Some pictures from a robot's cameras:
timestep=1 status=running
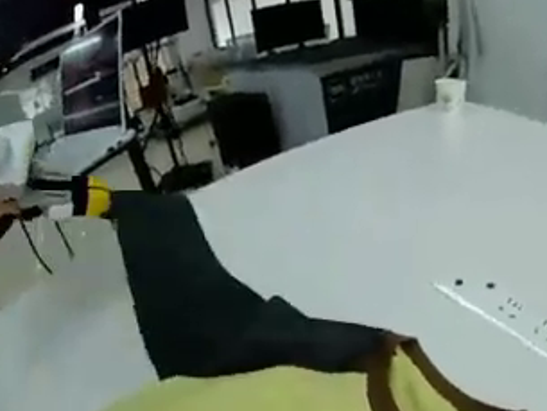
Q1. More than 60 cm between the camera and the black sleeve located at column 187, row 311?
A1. no

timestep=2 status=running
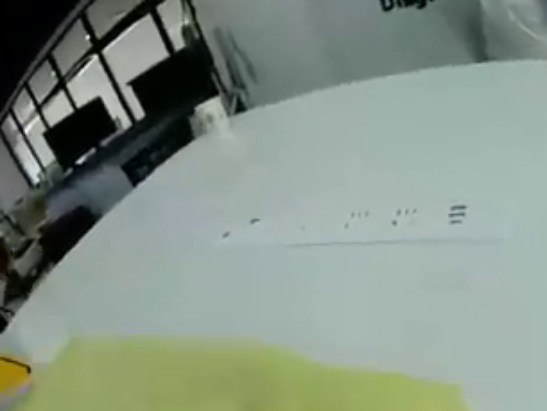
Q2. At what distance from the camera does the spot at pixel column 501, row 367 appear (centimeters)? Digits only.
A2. 15.1

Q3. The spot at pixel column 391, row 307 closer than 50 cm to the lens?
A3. yes

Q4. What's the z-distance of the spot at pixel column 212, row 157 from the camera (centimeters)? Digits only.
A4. 73.7

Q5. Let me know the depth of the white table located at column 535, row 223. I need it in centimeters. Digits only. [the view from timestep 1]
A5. 40.0

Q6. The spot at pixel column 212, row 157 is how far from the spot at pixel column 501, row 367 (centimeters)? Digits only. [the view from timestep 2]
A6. 65.4

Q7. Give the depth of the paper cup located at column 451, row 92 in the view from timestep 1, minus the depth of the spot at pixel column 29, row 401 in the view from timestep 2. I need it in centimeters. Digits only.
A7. 49.3

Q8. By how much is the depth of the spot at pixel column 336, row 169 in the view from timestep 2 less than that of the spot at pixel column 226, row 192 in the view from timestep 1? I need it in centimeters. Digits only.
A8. 20.3

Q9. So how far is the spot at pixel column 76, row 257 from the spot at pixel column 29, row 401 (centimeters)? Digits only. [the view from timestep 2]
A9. 34.7

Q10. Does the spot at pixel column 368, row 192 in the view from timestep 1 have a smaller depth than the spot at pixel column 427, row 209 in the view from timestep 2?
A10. no

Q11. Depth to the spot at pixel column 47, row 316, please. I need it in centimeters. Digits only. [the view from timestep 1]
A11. 46.3

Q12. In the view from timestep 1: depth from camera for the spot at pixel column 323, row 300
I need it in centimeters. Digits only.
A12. 36.5

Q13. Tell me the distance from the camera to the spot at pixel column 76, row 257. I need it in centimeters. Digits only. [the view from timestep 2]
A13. 61.7

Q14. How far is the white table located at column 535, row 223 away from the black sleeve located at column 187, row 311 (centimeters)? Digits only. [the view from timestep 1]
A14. 43.5

